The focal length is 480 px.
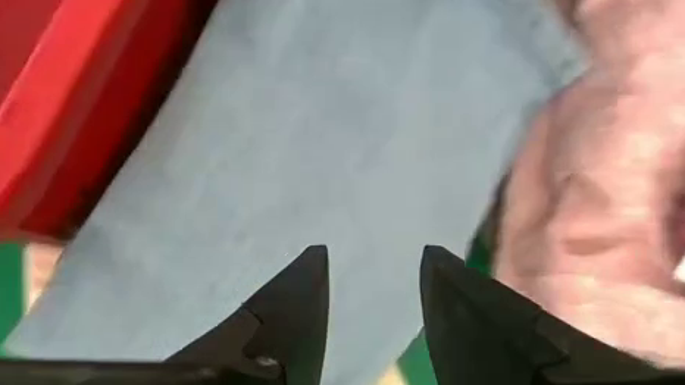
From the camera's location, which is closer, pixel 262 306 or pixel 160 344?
pixel 262 306

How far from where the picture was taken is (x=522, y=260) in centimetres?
28.2

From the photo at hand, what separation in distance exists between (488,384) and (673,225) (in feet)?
0.775

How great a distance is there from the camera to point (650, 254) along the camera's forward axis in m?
0.257

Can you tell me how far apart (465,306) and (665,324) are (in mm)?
232

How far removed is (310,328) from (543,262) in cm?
22.7

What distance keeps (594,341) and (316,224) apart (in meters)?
0.196

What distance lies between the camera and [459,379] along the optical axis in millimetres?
82

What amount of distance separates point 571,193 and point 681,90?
84mm

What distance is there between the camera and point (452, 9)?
260 mm

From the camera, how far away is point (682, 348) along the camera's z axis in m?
0.252

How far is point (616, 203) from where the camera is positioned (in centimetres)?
26.4

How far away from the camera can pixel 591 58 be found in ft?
0.963

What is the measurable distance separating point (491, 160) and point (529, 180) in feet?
0.107

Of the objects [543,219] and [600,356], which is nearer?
[600,356]

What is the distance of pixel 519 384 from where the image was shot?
0.204 ft

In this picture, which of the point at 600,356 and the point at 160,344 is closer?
the point at 600,356

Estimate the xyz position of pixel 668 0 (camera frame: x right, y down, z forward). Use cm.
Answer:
(19.3, -11.4, 29.0)

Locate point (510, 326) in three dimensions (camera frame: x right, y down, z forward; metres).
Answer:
(0.024, 0.019, 0.069)

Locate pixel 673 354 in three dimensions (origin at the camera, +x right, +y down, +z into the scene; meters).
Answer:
(0.169, 0.083, 0.253)

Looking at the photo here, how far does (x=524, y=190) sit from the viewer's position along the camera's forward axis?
29.3cm
